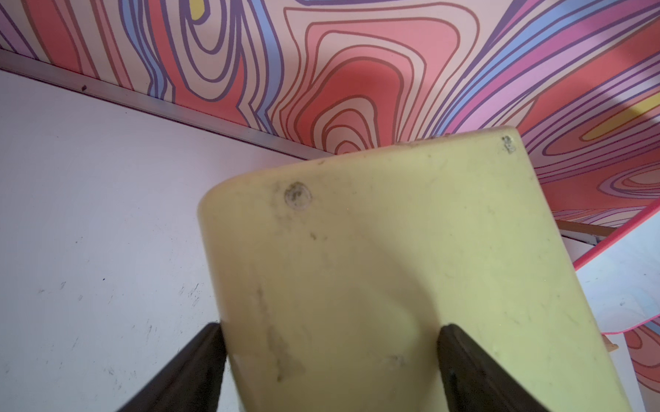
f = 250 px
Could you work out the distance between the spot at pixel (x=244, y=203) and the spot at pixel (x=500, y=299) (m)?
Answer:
I'd say 0.122 meters.
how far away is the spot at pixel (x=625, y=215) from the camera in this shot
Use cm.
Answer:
It's about 48.7 centimeters away.
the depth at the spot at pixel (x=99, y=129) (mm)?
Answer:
Maybe 276 millimeters.
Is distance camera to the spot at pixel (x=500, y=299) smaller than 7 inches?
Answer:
Yep
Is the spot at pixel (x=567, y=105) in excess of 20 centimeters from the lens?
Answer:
Yep
